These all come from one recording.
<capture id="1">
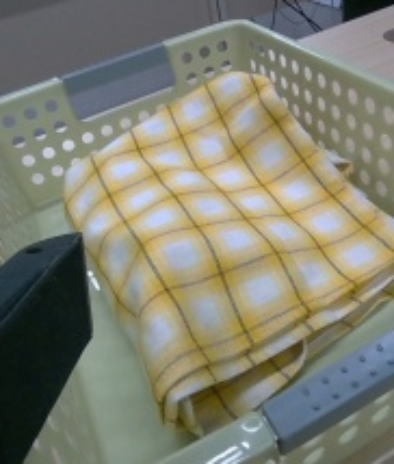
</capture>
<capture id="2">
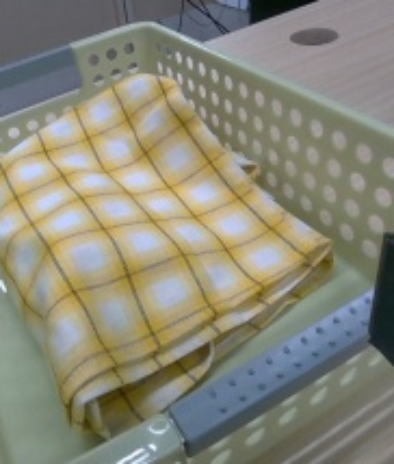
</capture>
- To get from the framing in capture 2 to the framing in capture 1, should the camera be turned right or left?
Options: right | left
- left
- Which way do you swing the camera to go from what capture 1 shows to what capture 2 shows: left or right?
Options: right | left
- right
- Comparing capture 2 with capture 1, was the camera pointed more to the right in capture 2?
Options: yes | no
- yes
